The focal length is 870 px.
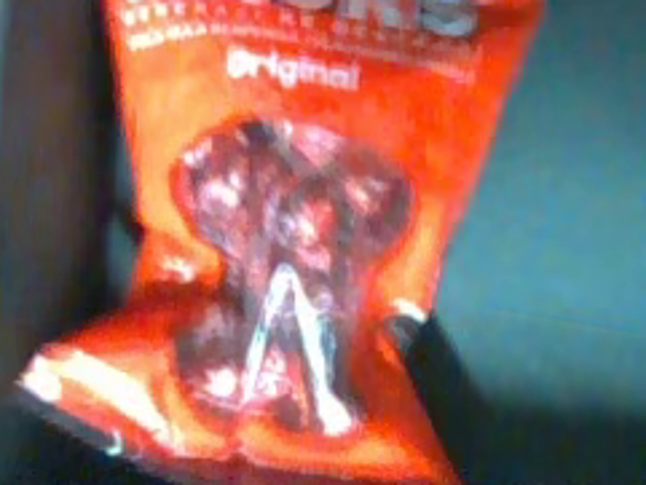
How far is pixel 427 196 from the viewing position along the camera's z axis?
0.207 m

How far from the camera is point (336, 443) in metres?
0.202

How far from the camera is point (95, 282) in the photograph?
0.771 feet

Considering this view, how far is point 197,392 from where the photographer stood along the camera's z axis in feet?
0.668

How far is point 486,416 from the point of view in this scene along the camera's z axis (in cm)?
23.9

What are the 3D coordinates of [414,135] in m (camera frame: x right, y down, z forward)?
(0.021, -0.025, 0.204)

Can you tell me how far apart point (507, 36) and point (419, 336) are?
8.2 cm

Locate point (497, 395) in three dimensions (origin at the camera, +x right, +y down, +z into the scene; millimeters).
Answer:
(47, 42, 239)

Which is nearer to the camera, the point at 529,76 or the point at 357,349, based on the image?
the point at 357,349

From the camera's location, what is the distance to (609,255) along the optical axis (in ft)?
0.765

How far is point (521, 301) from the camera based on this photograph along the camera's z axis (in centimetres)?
23.6

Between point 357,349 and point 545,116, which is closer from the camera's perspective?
point 357,349

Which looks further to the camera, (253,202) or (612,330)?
(612,330)

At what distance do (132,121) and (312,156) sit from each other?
0.153ft

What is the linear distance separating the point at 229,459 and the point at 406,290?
0.196 feet

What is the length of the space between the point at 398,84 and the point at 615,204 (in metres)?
0.072

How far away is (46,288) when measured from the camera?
0.205 metres

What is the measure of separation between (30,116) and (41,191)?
0.72 inches

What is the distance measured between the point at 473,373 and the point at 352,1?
104 millimetres

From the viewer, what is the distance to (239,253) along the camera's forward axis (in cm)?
20.8

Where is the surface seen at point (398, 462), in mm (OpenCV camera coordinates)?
(18, 52, 204)
